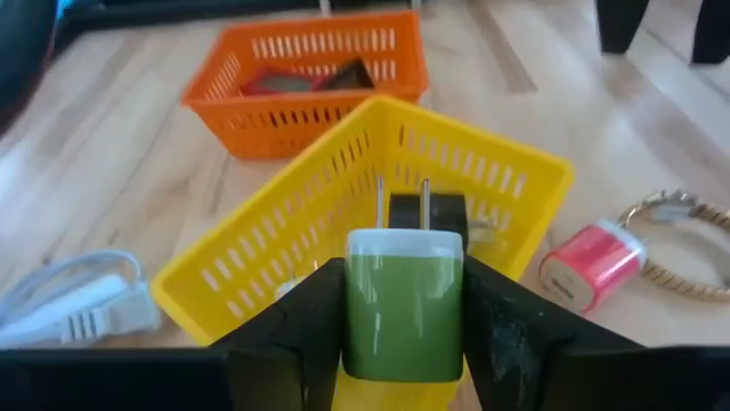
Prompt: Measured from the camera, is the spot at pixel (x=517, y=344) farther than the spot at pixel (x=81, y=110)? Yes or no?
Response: no

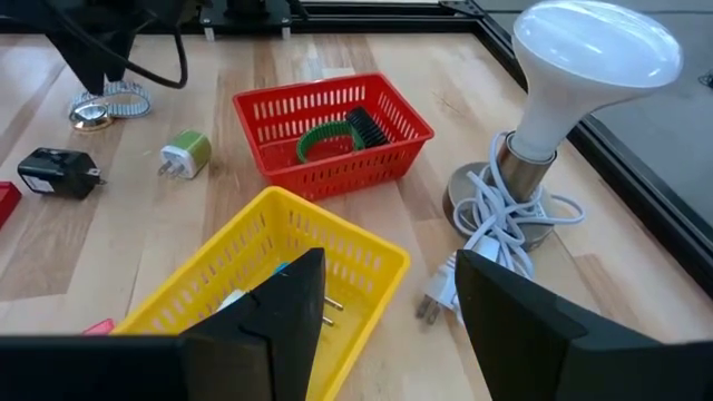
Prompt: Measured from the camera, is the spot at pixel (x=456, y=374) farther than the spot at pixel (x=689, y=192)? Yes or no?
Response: no

